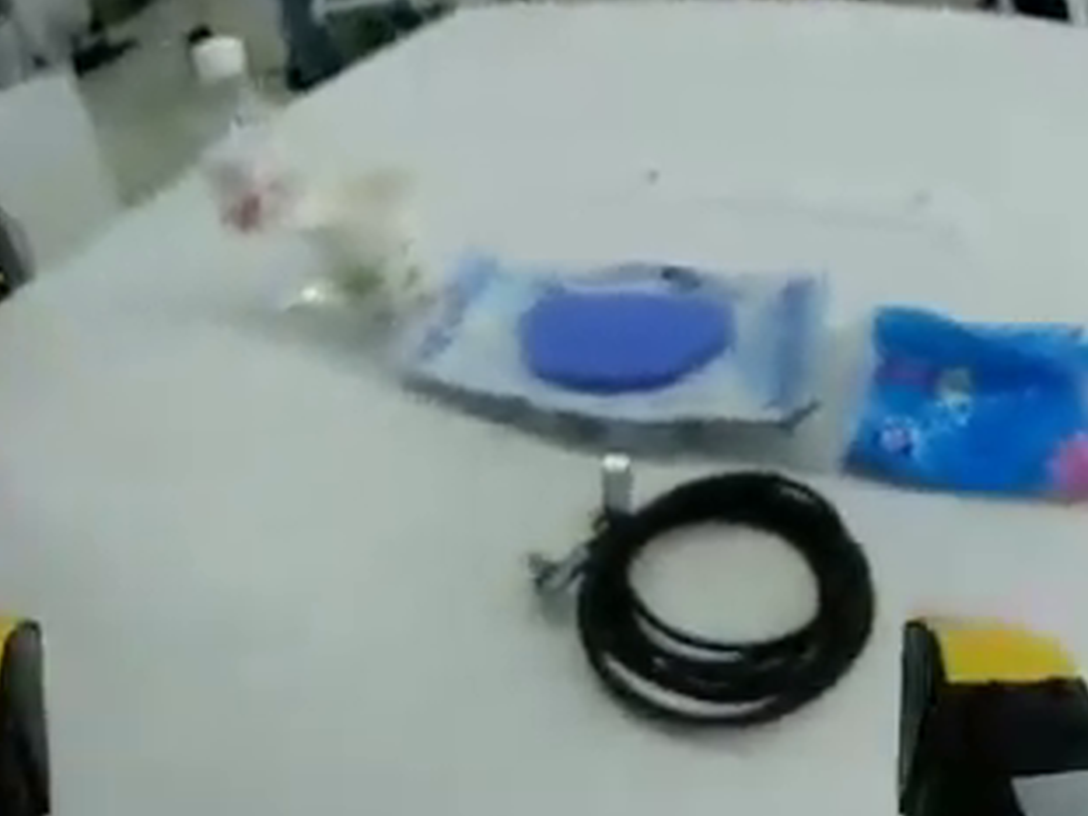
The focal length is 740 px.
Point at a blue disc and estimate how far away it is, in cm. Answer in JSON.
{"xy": [627, 337], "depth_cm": 35.4}
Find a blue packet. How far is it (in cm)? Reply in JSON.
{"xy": [977, 408], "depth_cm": 25.9}
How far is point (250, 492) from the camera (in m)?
0.339
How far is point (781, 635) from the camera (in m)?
0.217
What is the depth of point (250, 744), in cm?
22.6
